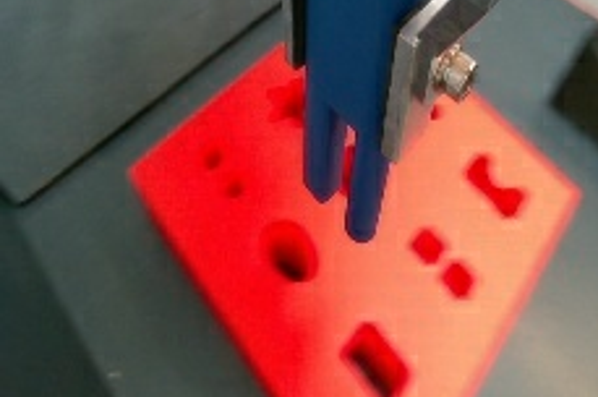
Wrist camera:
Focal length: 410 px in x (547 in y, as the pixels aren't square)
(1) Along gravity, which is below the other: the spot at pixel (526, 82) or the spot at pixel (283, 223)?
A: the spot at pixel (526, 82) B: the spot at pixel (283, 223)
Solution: A
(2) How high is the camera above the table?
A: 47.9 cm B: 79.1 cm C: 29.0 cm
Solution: C
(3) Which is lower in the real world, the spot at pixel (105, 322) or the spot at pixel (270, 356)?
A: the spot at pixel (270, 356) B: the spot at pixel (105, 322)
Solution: B
